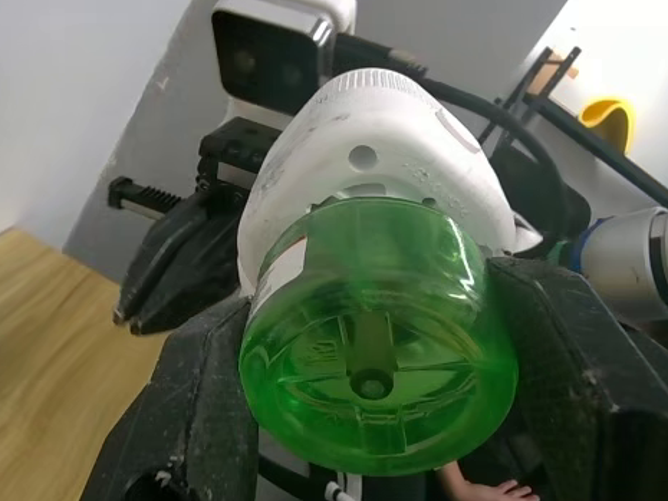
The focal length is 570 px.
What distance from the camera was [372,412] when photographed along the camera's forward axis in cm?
9.2

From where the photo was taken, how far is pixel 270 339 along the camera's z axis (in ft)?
0.272

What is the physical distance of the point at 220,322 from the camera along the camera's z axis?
0.090 meters

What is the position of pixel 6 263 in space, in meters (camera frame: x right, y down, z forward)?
(-0.270, 0.011, 0.460)

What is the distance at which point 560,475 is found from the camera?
7.0cm

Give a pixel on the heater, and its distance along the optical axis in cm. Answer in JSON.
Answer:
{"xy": [369, 160], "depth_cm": 11.5}

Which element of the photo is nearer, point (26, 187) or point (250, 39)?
point (250, 39)

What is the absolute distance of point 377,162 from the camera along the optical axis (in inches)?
4.50

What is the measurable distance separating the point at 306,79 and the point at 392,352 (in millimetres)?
135

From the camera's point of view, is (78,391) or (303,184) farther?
(78,391)

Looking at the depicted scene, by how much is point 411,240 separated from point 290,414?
0.111 ft

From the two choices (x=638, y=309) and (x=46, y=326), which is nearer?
(x=638, y=309)

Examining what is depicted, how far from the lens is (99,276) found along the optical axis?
0.518 metres

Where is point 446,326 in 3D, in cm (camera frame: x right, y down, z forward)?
(1.6, 1.1, 8.1)

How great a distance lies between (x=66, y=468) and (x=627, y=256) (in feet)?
1.143

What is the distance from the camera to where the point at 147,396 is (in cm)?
7.1

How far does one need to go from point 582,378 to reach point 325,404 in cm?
4.1

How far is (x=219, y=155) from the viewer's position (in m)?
0.222
